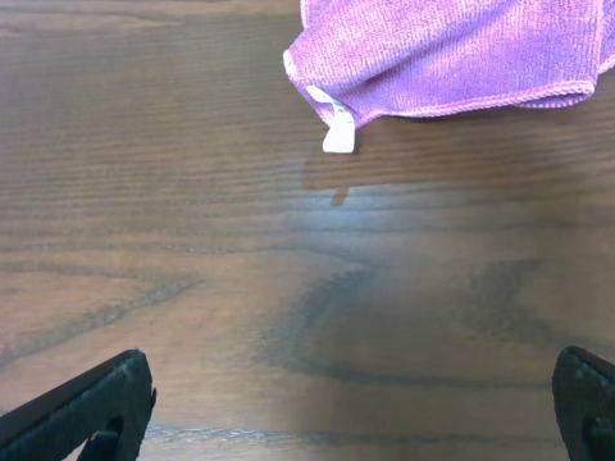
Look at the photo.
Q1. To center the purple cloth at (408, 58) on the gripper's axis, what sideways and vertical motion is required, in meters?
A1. right by 0.027 meters / up by 0.063 meters

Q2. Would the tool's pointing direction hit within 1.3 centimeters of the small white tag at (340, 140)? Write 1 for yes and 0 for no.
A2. 0

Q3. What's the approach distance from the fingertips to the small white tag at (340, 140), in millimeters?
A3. ~137 millimeters

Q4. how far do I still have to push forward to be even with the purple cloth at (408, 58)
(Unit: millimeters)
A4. ~132 millimeters

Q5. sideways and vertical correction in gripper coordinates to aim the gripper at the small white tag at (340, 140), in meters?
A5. left by 0.004 meters / up by 0.025 meters

